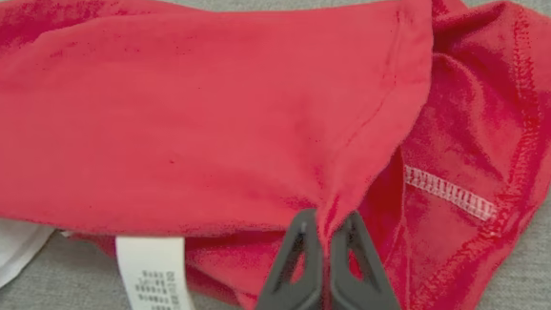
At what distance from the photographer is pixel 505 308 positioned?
0.447 feet

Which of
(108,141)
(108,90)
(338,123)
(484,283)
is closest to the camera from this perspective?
(484,283)

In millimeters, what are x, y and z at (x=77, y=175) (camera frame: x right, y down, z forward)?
(-71, 8, 176)

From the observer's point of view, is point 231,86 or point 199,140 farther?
point 231,86

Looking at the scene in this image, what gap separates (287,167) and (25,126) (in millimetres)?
125

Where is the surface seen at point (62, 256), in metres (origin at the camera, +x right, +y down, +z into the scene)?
(-0.094, 0.045, 0.214)

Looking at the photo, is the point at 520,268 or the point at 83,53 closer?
the point at 520,268

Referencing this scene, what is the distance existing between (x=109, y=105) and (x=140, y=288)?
0.314ft

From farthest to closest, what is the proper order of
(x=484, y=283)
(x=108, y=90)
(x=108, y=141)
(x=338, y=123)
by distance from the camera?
(x=108, y=90) > (x=108, y=141) > (x=338, y=123) > (x=484, y=283)

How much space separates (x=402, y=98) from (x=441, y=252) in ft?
0.17

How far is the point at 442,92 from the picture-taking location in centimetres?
17.1

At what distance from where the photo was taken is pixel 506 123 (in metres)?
0.16

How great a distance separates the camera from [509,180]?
151 mm

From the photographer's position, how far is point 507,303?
0.14m

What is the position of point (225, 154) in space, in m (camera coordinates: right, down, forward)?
(-0.017, 0.000, 0.165)

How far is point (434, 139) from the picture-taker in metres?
0.17

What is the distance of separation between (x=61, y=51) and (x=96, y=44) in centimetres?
1.8

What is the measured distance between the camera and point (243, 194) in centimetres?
15.0

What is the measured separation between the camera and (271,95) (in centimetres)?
18.4

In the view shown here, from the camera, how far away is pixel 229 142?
170 mm

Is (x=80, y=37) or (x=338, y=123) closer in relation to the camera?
(x=338, y=123)

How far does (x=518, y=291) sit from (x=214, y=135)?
115mm

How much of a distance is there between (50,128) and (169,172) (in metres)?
0.07
